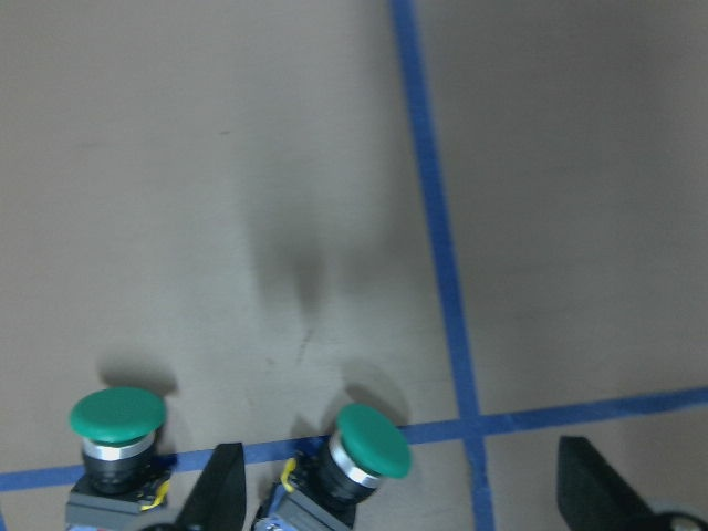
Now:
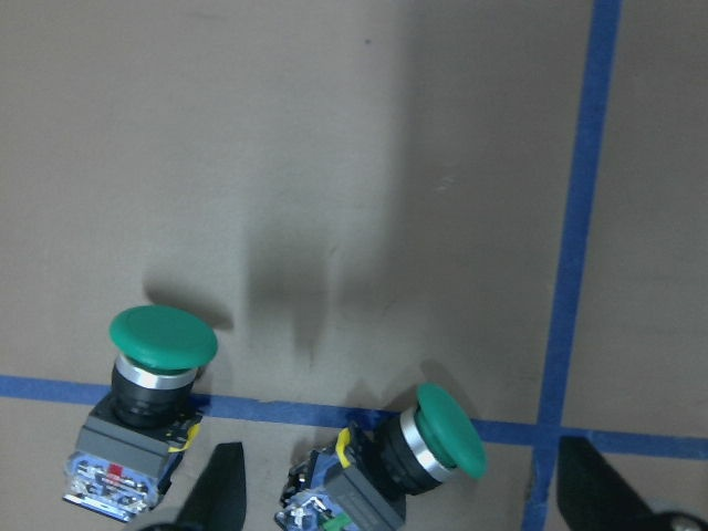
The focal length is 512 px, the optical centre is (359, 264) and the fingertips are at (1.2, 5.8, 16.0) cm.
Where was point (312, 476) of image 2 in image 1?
[270, 505]
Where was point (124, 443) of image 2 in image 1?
[104, 510]
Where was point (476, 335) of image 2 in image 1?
[386, 352]
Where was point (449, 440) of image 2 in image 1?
[368, 454]
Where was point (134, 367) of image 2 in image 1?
[96, 446]
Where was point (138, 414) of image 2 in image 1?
[109, 483]
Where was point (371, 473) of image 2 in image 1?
[316, 493]
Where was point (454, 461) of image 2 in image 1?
[377, 470]
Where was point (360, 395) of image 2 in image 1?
[300, 427]
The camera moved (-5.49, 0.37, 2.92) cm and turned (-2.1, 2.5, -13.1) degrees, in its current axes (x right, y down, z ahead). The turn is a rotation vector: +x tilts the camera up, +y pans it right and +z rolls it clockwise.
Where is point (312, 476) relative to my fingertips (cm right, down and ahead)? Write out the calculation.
In image 1: (270, 505)
Lens distortion: small
With the camera's turn undone = (270, 505) rotated by (2.1, -2.5, 13.1) degrees = (198, 456)
Parallax in x = 198 - 312 = -114 px
Pixels from centre = 198 - 359 = -161 px
Depth = (focal length * move right - pixels from centre * move ahead) / parallax = (512 * (-5.49) - (-161) * 2.92) / (-114) = (-2810.88 - (-470.12)) / (-114) = -2340.76 / (-114) = 20.5 cm
Right of the camera = (x - centre x) * depth / focal length = (312 - 359) * 20.5 / 512 = -1.9 cm
Down from the camera = (y - centre y) * depth / focal length = (476 - 264) * 20.5 / 512 = 8.5 cm
Offset = (right, down, depth) - fingertips = (-1.9, 8.5, 20.5) - (1.2, 5.8, 16.0) = (-3.1, 2.7, 4.5) cm
Between the fingers? no
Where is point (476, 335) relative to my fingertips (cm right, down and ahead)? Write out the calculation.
In image 1: (386, 352)
Lens distortion: small
With the camera's turn undone = (386, 352) rotated by (2.1, -2.5, 13.1) degrees = (345, 334)
Parallax in x = 345 - 476 = -131 px
Pixels from centre = 345 - 359 = -14 px
Depth = (focal length * move right - pixels from centre * move ahead) / parallax = (512 * (-5.49) - (-14) * 2.92) / (-131) = (-2810.88 - (-40.88)) / (-131) = -2770 / (-131) = 21.1 cm
Right of the camera = (x - centre x) * depth / focal length = (476 - 359) * 21.1 / 512 = 4.8 cm
Down from the camera = (y - centre y) * depth / focal length = (335 - 264) * 21.1 / 512 = 2.9 cm
Offset = (right, down, depth) - fingertips = (4.8, 2.9, 21.1) - (1.2, 5.8, 16.0) = (3.6, -2.9, 5.1) cm
Between the fingers? no
